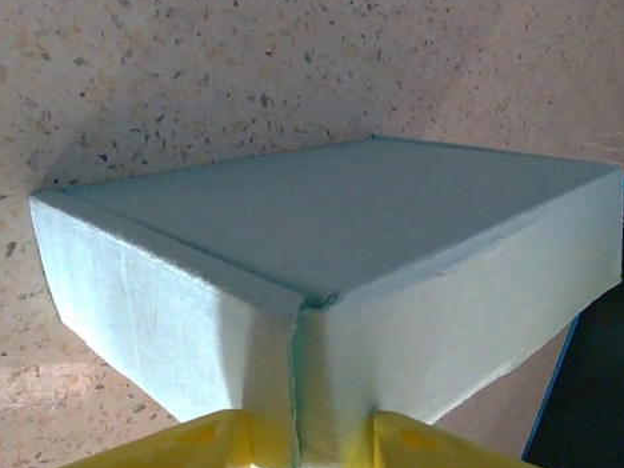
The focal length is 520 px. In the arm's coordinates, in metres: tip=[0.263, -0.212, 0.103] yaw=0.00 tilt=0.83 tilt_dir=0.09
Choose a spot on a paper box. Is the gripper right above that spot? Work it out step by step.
Paper box: pixel (314, 288)
Where the gripper would land: (304, 439)
Gap right in the picture ≈ 0.003 m
Gap up in the picture ≈ 0.029 m
Picture right, in the arm's axes = (cos(yaw), sin(yaw)) = (cos(0.00), sin(0.00)) = (1.000, 0.000)
Picture up, in the arm's axes = (-sin(yaw), cos(yaw)) = (0.000, 1.000)
Move = gap right × picture right + gap up × picture up = 0.003 × (1.000, 0.000) + 0.029 × (0.000, 1.000) = (0.003, 0.029) m
Goal = tip + move = (0.263, -0.212) + (0.003, 0.029) = (0.266, -0.183) m
Length of the move = √(0.003² + 0.029²) = 0.029 m
Lined up (within 0.02 m)? 0.029 ≥ 0.02, so no
